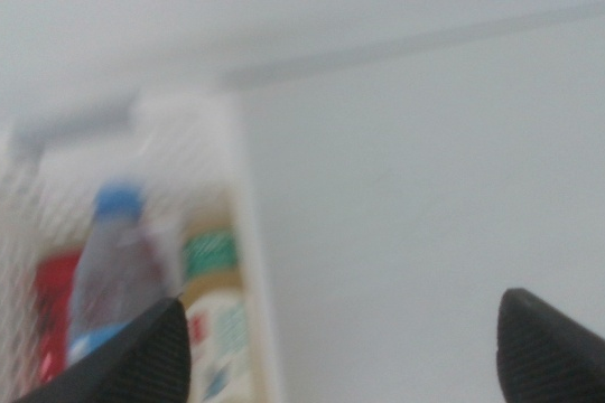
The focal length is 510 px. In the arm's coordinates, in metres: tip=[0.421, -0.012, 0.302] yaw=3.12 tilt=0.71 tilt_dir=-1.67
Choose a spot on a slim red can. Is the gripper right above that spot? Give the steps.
Slim red can: pixel (55, 308)
Going straight down, the gripper lands at: (314, 368)
Offset right in the picture ~ -0.193 m
Offset up in the picture ~ 0.048 m
Picture right, in the arm's axes = (cos(yaw), sin(yaw)) = (cos(3.12), sin(3.12)) = (-1.000, 0.022)
Picture up, in the arm's axes = (-sin(yaw), cos(yaw)) = (-0.022, -1.000)
Move = offset right * picture right + offset up * picture up = -0.193 * (-1.000, 0.022) + 0.048 * (-0.022, -1.000) = (0.192, -0.052) m
Goal = tip + move = (0.421, -0.012) + (0.192, -0.052) = (0.613, -0.064) m
Length of the move = sqrt(0.192**2 + (-0.052)**2) = 0.199 m
Lined up (within 0.02 m)? 0.199 >= 0.02, so no
